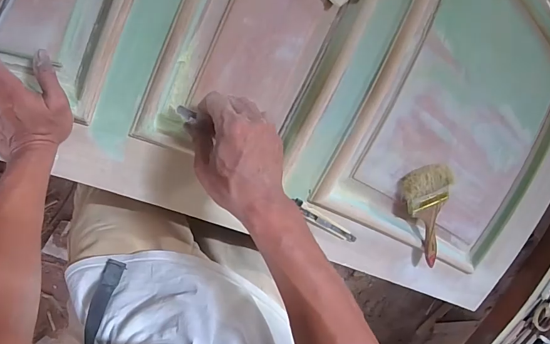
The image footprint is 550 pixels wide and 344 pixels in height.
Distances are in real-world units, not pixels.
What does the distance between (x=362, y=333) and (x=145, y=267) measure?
12.16 inches

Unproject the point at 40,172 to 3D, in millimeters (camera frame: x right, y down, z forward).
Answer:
(-253, -7, 367)

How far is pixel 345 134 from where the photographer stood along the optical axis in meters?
0.563

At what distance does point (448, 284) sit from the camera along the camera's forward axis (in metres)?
0.796

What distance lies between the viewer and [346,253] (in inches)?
25.87

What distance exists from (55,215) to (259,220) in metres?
1.172

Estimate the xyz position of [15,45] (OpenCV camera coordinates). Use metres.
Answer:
(-0.293, -0.169, 0.370)

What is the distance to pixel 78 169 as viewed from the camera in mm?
453

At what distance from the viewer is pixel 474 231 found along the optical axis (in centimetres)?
76.0

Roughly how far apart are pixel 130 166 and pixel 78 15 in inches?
8.31

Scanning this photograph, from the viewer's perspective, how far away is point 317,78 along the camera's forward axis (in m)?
0.516

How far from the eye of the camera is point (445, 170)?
63.9cm

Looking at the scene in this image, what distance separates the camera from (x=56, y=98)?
37.6cm

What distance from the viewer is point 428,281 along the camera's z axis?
76.5cm

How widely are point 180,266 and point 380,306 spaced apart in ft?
5.484

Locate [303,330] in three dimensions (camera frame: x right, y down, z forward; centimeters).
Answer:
(3.5, 16.2, 38.0)
